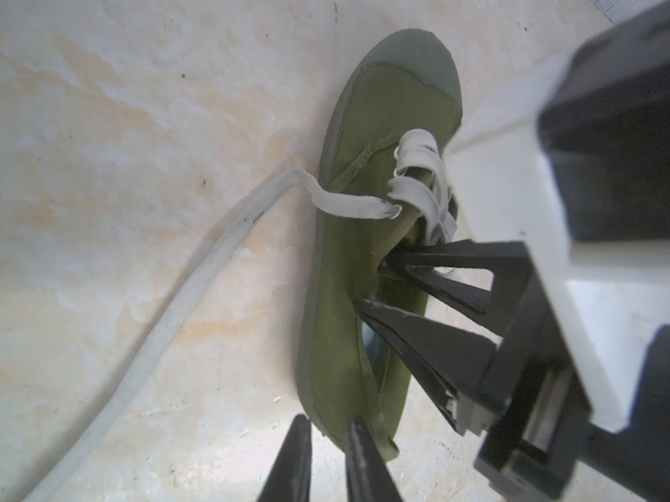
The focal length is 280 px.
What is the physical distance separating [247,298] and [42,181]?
11.3 cm

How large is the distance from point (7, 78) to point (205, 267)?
0.117 metres

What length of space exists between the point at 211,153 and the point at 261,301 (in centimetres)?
8.9

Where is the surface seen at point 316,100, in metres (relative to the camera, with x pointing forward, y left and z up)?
(0.198, 0.013, 0.097)

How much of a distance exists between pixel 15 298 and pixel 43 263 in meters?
0.018

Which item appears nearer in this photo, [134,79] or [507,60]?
[134,79]

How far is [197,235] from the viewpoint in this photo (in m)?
0.158

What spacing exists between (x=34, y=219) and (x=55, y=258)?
1.9 centimetres

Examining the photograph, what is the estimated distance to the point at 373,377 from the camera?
16.2 centimetres

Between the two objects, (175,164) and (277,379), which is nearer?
(175,164)

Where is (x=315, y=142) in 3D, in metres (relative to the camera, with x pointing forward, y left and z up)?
(0.197, 0.014, 0.070)

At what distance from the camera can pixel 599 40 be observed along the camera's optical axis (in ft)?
0.158

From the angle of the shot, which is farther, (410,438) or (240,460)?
(410,438)

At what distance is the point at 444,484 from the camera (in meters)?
0.254

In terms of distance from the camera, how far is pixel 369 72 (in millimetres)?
177

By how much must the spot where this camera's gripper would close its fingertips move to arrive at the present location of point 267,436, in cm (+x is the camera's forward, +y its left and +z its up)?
(8.2, 3.8, -5.8)

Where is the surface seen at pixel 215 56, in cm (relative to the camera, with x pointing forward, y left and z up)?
(16.6, 7.1, 10.8)

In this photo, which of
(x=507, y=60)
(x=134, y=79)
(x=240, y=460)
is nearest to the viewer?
(x=134, y=79)

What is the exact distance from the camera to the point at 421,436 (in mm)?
242

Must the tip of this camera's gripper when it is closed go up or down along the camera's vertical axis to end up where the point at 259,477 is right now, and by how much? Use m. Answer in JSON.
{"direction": "down", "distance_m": 0.081}

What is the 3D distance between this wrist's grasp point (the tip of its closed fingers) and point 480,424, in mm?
55

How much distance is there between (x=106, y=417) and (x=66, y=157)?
0.405 feet

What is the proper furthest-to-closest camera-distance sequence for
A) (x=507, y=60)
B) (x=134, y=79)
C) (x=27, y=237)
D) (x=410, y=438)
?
(x=507, y=60)
(x=410, y=438)
(x=134, y=79)
(x=27, y=237)

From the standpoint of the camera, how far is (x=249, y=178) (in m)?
0.174

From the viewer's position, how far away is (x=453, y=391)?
0.100 metres

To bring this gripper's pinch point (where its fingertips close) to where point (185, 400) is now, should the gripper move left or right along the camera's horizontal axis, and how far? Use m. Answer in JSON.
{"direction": "left", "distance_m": 0.080}

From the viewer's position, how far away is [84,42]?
0.443 ft
